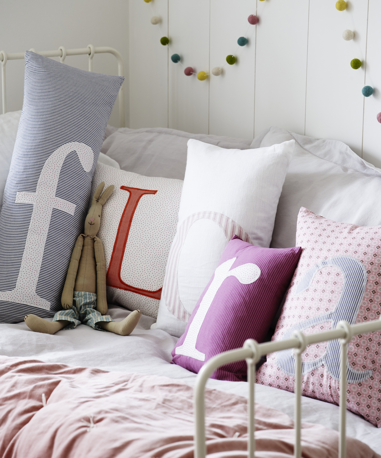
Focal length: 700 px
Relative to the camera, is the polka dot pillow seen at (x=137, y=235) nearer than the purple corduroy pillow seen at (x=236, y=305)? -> no
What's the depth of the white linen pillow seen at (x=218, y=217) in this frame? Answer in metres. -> Its depth is about 1.463m.
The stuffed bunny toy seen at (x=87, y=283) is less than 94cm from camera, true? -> no
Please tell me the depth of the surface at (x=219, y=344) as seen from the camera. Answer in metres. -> The camera is 1.290m from the surface at (x=219, y=344).
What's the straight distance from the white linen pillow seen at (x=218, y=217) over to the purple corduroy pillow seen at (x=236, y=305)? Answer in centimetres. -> It's about 23.6cm.
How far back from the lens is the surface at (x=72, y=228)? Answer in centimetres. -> 162.8cm.
